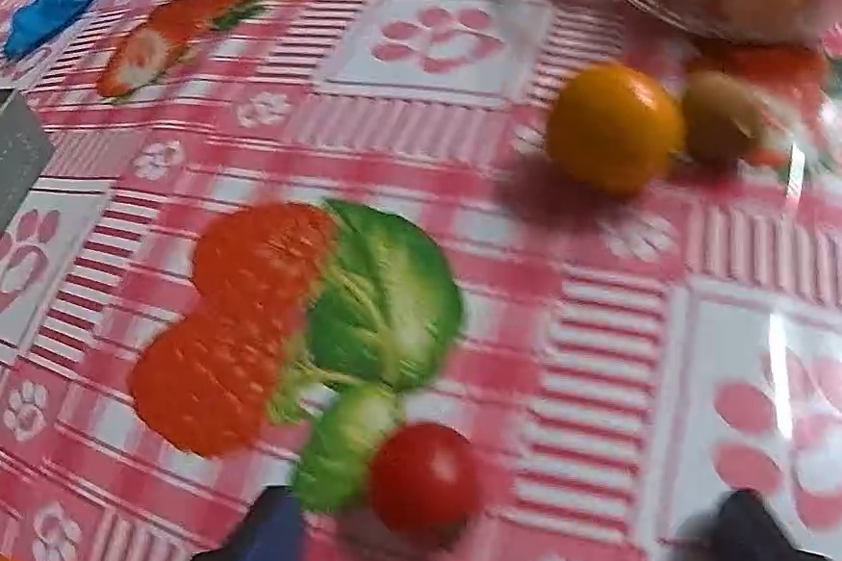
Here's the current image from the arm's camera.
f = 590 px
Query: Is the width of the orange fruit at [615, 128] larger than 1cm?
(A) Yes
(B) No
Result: A
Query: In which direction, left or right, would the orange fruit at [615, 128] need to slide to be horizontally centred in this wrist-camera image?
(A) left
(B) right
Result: A
